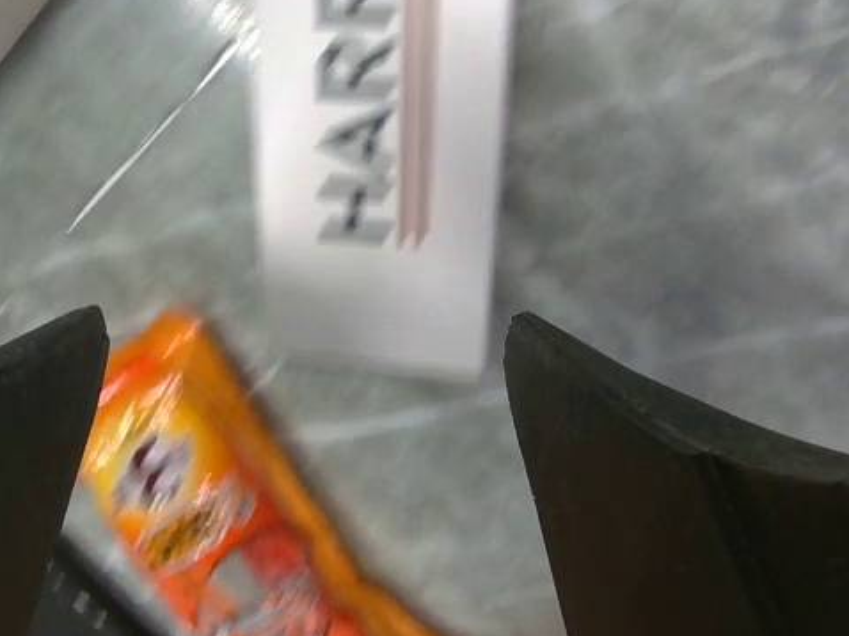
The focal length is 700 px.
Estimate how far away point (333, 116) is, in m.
0.159
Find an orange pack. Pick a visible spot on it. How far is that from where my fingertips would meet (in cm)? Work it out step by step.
Where the fingertips would meet: at (299, 328), depth ≈ 14.9 cm
Orange pack: at (210, 510), depth ≈ 21.5 cm
Forward = object depth - fingertip depth = 21.5 - 14.9 = 6.6 cm
Right of the fingertips ≈ -3.0 cm
Down from the fingertips ≈ 6.5 cm
Distance = √(forward² + right² + down²) = √(6.6² + (-3.0)² + 6.5²) = 9.7 cm
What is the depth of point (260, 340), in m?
0.224
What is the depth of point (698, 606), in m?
0.071
